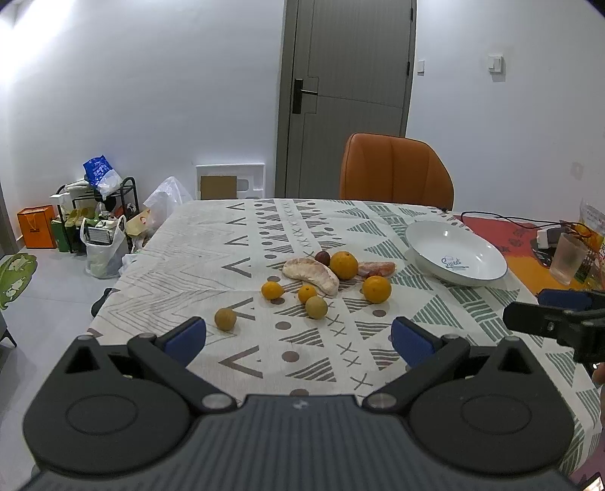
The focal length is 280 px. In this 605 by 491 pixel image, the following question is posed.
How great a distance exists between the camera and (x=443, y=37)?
1134mm

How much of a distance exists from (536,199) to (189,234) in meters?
1.173

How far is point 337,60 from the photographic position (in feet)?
4.912

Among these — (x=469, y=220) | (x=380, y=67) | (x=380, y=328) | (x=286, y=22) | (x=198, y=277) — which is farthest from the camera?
(x=380, y=67)

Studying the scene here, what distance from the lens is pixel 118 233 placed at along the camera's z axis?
1.442m

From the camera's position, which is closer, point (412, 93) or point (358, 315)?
point (358, 315)

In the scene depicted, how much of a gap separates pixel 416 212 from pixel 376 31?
1.571 metres

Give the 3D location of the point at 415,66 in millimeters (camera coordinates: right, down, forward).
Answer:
(793, -1277, 1505)

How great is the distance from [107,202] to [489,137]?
2.294m

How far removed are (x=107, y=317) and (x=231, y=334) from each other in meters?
0.168

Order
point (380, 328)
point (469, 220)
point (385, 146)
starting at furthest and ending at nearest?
point (385, 146) > point (469, 220) > point (380, 328)

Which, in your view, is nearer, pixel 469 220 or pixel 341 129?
pixel 469 220

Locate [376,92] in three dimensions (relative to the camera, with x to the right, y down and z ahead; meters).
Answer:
(0.512, -1.076, 1.628)

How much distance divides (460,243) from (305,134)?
146.1 cm

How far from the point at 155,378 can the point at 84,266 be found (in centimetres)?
208.1

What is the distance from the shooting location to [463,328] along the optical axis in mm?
326

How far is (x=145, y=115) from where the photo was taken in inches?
58.43

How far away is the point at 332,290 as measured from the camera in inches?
14.85

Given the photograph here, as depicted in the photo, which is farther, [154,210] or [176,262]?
[154,210]

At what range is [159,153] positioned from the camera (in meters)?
1.635

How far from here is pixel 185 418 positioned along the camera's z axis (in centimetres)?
5.0

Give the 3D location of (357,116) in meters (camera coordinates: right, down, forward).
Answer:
(0.384, -0.907, 1.704)

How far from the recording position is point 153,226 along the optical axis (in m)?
1.641
